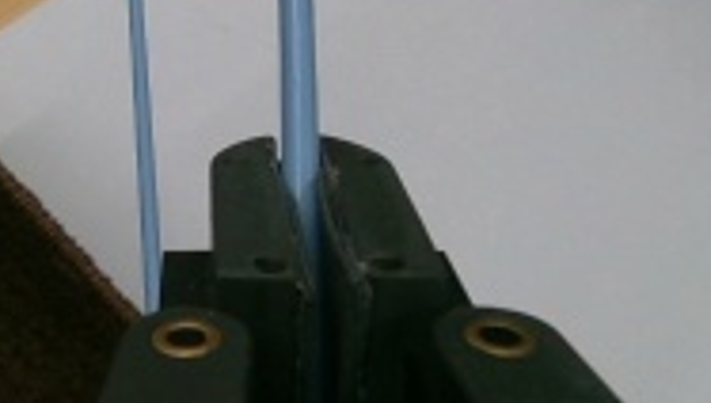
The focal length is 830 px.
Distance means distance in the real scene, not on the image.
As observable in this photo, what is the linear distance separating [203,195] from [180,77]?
78mm

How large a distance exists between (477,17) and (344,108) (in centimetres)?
9.9

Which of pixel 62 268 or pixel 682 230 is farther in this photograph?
pixel 682 230

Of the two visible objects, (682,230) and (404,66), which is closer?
(682,230)

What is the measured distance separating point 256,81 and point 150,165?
80 millimetres

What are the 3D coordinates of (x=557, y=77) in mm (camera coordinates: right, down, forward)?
(103, -65, 454)

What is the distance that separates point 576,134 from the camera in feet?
1.43

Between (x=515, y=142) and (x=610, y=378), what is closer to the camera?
(x=610, y=378)

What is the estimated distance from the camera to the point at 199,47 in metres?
0.45

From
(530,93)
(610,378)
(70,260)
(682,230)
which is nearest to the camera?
(70,260)

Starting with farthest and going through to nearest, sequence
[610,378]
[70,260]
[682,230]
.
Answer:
[682,230] → [610,378] → [70,260]

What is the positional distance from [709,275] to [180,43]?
28.3 cm

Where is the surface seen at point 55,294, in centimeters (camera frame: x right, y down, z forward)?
(-13.0, 4.1, 34.3)

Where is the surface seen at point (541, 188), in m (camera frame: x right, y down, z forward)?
(0.086, -0.007, 0.417)

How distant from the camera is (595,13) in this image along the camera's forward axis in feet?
1.58

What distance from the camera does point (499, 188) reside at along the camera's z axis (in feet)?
1.36

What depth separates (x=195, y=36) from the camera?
454 mm

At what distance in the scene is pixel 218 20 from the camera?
1.514 feet

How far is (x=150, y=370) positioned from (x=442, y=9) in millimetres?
432

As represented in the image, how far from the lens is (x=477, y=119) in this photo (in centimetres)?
43.7

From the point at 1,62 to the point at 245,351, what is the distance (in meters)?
0.42

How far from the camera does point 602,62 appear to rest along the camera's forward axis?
0.46m

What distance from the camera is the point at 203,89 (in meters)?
0.43
